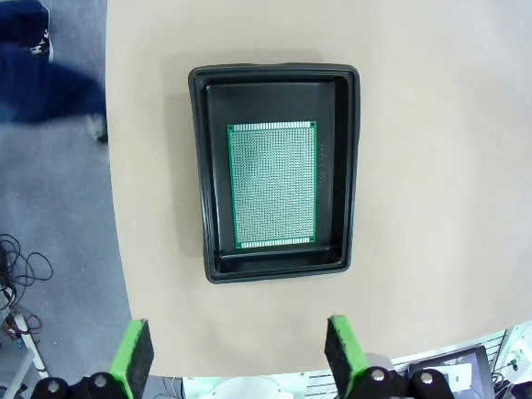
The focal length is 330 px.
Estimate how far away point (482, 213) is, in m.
0.330
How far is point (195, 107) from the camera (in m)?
0.241
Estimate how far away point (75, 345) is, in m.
1.458
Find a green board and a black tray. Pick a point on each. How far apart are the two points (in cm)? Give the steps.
Green board: pixel (271, 154), depth ≈ 29.0 cm
Black tray: pixel (231, 94), depth ≈ 26.7 cm
Gap in the image plane ≈ 6.0 cm
Depth gap = 29.0 - 26.7 = 2.3 cm
Straight-line distance = √(gap in the image plane² + depth gap²) = √(6.0² + 2.3²) = 6.4 cm
